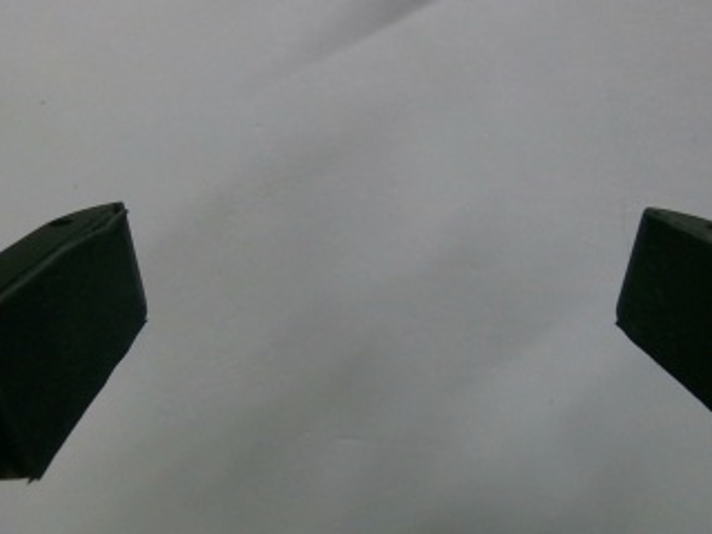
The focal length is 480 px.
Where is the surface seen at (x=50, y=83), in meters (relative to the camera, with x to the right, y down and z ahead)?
(-0.136, -0.082, 0.212)

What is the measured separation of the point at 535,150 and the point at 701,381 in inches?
5.20

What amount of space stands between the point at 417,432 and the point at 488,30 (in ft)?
0.580

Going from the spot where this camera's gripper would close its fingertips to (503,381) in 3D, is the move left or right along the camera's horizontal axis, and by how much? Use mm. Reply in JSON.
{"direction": "right", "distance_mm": 43}

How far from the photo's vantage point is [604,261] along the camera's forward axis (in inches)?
6.69

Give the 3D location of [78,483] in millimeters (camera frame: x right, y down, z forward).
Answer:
(-84, 66, 145)

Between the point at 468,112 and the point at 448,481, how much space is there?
140 millimetres

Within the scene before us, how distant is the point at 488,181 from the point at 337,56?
3.51 inches

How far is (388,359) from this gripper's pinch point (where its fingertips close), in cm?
6.2

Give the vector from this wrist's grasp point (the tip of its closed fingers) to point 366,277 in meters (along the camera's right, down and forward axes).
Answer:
(-0.001, 0.008, 0.063)

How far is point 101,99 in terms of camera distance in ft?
0.682

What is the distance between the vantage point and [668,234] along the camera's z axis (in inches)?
3.12

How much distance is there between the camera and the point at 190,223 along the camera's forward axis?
0.181 meters

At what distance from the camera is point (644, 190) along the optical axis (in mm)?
181

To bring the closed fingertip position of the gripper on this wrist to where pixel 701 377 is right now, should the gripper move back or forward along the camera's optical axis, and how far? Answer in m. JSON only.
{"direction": "back", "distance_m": 0.032}

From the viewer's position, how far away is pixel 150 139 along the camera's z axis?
19.8 centimetres

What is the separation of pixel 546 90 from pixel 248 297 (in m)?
0.148

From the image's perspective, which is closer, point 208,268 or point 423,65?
point 208,268

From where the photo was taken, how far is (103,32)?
0.737 feet

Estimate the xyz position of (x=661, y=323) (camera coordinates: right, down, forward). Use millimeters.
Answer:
(52, 10, 82)

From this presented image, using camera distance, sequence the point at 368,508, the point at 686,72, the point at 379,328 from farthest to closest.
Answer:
1. the point at 686,72
2. the point at 379,328
3. the point at 368,508

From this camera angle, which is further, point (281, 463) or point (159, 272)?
point (159, 272)

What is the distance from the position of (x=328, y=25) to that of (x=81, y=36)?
116 millimetres

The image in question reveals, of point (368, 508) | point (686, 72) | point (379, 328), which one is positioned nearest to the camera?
point (368, 508)

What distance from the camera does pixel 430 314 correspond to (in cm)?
16.4

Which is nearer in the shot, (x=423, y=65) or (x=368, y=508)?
(x=368, y=508)

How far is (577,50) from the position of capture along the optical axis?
210 mm
